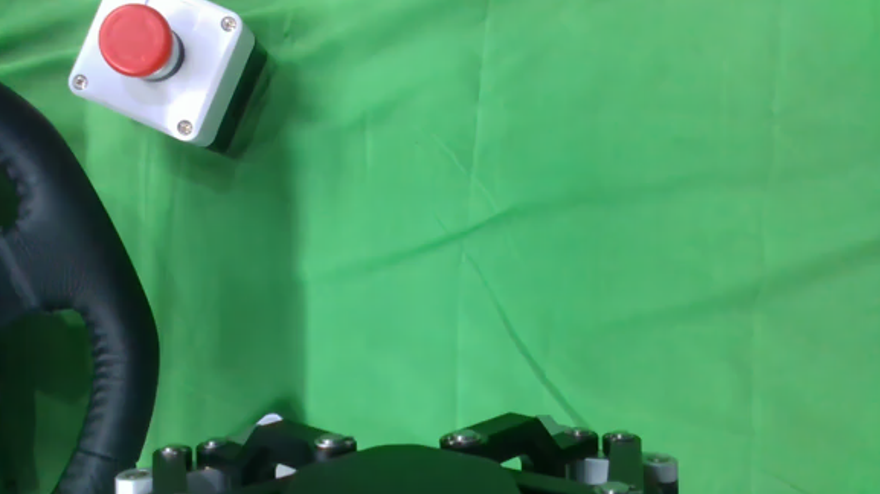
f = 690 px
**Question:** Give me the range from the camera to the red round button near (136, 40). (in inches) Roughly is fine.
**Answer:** I'd estimate 13 in.

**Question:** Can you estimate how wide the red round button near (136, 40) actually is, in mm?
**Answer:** Approximately 34 mm.

